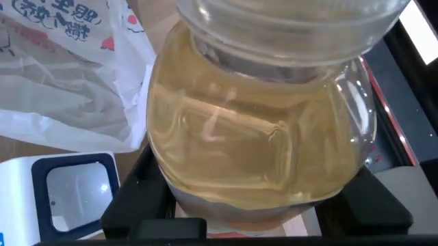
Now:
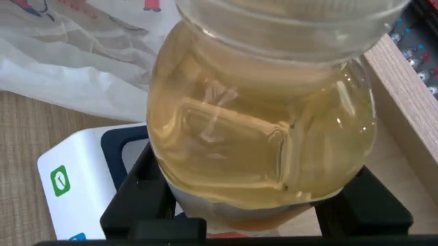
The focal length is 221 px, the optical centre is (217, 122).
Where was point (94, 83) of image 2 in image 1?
[35, 125]
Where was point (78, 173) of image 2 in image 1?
[8, 188]
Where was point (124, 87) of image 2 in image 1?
[59, 127]
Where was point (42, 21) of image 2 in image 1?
[3, 55]
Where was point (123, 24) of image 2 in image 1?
[79, 58]
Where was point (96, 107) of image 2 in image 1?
[33, 140]
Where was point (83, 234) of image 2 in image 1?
[1, 233]
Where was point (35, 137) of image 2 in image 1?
out of view
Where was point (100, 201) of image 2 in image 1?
[21, 211]
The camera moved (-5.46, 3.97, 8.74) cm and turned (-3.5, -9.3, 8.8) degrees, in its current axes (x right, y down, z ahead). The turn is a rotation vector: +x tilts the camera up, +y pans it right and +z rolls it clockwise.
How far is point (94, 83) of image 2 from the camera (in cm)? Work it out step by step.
Match in image 1: (35, 125)
Lens distortion: small
With the camera's turn undone = (35, 125) rotated by (3.5, 9.3, -8.8) degrees = (90, 134)
Parallax in y = 134 - 83 = 51 px
Pixels from centre = 134 - 122 = 12 px
Depth = (focal length × move down - pixels from centre × move ahead) / parallax = (221 × 3.97 - 12 × 8.74) / 51 = (877.37 - 104.88) / 51 = 772.49 / 51 = 15.1 cm
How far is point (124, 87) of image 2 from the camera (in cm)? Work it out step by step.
Match in image 1: (59, 127)
Lens distortion: small
With the camera's turn undone = (59, 127) rotated by (3.5, 9.3, -8.8) degrees = (109, 133)
Parallax in y = 133 - 87 = 46 px
Pixels from centre = 133 - 122 = 11 px
Depth = (focal length × move down - pixels from centre × move ahead) / parallax = (221 × 3.97 - 11 × 8.74) / 46 = (877.37 - 96.14) / 46 = 781.23 / 46 = 17.0 cm
